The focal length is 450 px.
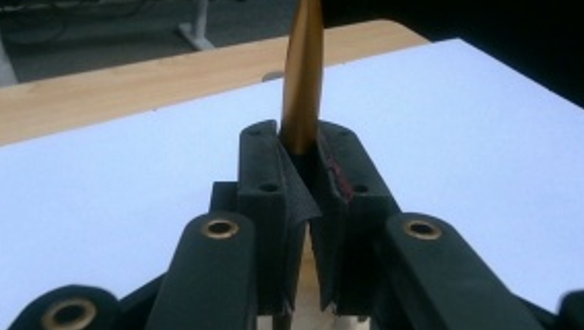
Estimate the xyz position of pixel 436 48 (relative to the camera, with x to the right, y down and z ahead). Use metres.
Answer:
(0.164, -0.134, 0.521)

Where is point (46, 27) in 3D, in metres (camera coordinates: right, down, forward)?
(-0.991, -0.553, 1.692)

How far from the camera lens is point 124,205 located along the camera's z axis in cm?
26.0

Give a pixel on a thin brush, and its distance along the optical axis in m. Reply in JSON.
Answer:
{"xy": [304, 46], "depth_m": 0.098}

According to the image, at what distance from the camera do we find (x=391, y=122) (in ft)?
1.27

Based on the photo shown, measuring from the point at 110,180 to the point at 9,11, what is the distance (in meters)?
1.90

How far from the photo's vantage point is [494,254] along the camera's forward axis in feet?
0.98

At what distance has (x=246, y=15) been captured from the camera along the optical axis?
2222 millimetres

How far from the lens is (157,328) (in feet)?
0.17

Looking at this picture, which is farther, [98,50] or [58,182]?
[98,50]

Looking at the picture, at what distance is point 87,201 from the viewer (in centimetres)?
25.6

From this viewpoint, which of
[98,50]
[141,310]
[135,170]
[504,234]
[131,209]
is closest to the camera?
[141,310]

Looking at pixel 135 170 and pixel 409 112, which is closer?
pixel 135 170

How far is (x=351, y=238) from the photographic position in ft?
0.27

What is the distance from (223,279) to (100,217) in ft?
0.70

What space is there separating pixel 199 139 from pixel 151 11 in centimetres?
189.9

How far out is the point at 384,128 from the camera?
0.38 metres

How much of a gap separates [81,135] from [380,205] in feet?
0.88
